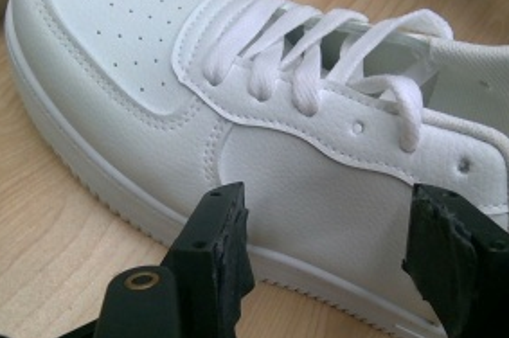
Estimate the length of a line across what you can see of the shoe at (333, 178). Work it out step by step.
Actual span ≈ 10.9 cm
Opposite edges: (291, 287), (396, 19)
Span in pixels = √((396 - 291)² + (287 - 19)²) = 288 px
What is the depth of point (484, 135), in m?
0.099
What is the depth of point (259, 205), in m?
0.130
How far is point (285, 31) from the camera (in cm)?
12.8
